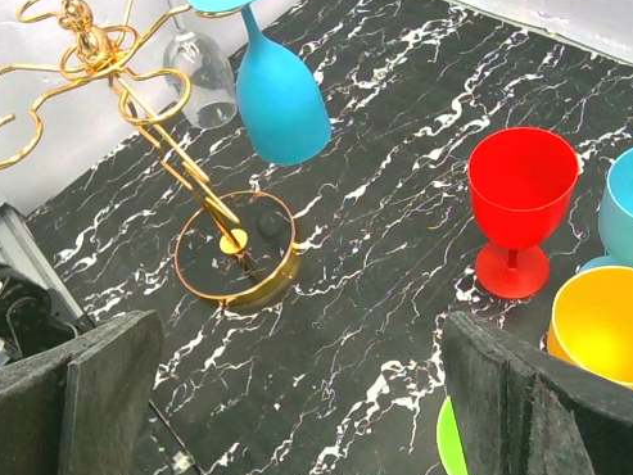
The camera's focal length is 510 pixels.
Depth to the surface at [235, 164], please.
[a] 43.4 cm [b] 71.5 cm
b

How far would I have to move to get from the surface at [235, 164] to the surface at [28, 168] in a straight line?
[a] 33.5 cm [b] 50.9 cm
a

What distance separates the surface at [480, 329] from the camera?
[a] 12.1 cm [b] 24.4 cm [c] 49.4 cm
a

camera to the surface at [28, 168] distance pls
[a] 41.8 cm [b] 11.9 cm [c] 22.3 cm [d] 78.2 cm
d

